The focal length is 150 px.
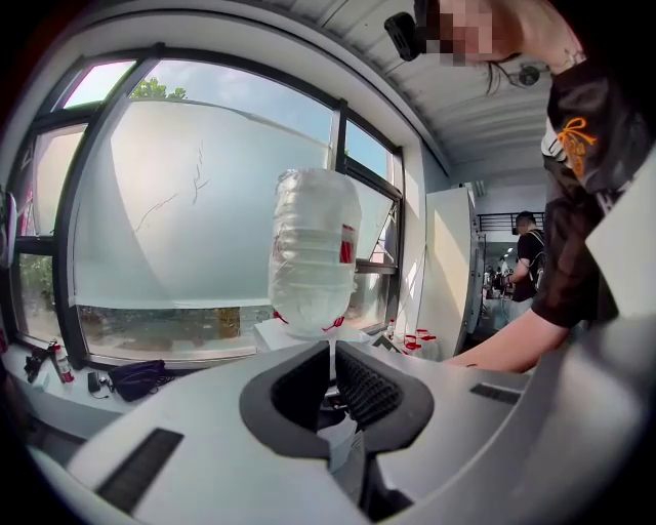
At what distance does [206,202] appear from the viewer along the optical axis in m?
0.679

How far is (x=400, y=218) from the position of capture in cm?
159.5

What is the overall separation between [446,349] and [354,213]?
1551 mm

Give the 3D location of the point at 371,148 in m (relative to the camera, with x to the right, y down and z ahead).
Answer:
(0.453, -1.290, 1.444)

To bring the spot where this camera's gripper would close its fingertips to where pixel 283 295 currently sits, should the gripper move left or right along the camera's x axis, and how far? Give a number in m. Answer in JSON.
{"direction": "left", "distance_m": 0.125}

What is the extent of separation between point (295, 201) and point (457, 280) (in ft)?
4.770

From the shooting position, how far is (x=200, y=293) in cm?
69.7

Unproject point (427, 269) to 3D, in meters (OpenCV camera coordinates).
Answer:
(0.948, 0.038, 1.367)

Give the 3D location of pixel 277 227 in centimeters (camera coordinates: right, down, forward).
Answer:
(-14.2, -10.3, 39.9)

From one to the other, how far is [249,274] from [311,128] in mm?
1190

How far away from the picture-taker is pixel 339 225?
1.268ft

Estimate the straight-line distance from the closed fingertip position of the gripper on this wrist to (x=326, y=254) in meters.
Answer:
0.277

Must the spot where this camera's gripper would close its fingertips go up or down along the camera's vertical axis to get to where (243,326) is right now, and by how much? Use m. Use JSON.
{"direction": "down", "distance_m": 0.337}

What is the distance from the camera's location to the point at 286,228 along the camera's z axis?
374 millimetres

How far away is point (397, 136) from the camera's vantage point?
143.2 cm

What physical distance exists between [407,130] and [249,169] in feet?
5.609

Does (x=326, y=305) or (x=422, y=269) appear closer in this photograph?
(x=326, y=305)

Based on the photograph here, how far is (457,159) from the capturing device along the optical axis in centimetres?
178.8

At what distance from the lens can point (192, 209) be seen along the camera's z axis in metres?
0.639

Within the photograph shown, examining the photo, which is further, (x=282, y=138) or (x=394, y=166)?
(x=394, y=166)

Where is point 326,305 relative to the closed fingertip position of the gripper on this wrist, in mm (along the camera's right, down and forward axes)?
(-18, 49, 282)

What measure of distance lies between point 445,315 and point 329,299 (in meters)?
1.378

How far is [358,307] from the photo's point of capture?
1.621 m

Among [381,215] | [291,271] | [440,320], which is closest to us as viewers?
[291,271]

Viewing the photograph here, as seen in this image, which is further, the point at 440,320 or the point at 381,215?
the point at 381,215

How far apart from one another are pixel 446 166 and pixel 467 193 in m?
1.304

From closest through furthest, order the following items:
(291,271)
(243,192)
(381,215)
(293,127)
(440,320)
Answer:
(291,271) < (243,192) < (293,127) < (440,320) < (381,215)
